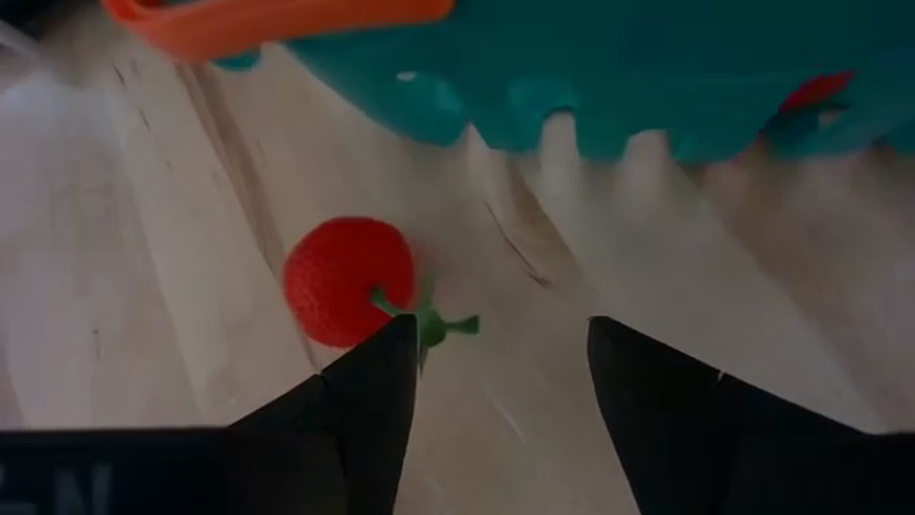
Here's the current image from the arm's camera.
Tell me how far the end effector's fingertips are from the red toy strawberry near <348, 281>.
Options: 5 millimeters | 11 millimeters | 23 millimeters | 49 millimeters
49 millimeters
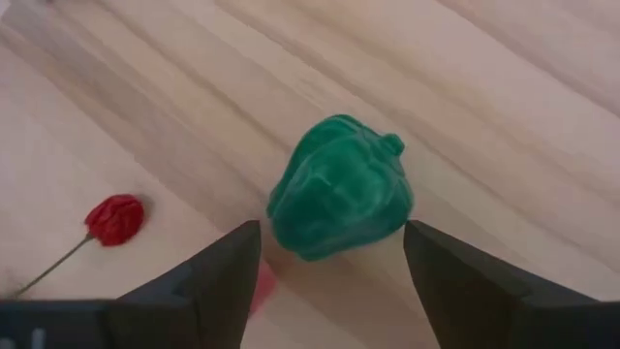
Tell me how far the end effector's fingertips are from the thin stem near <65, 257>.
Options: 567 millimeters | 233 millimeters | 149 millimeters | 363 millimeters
149 millimeters
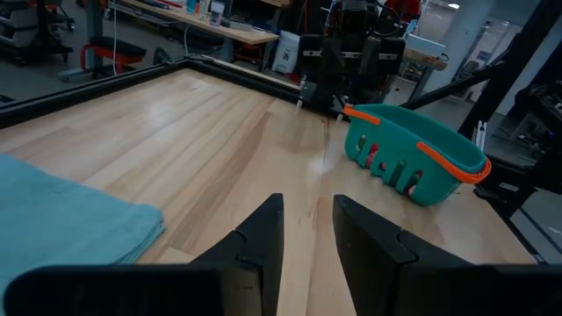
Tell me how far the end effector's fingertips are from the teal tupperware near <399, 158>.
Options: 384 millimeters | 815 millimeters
384 millimeters
